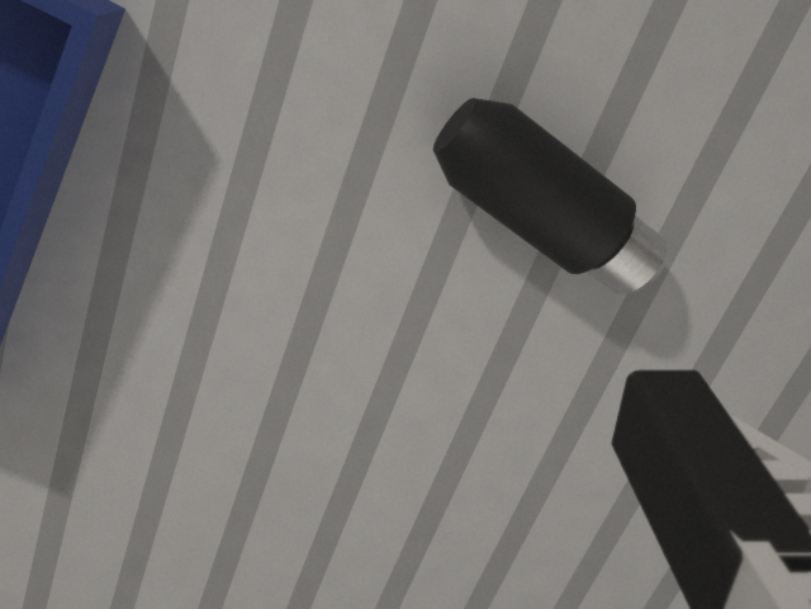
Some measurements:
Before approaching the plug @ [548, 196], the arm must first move 0.054 m to the right and 0.008 m up.
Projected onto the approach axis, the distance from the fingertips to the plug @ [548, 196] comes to 0.057 m.
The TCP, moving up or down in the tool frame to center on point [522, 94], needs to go 0.022 m up.
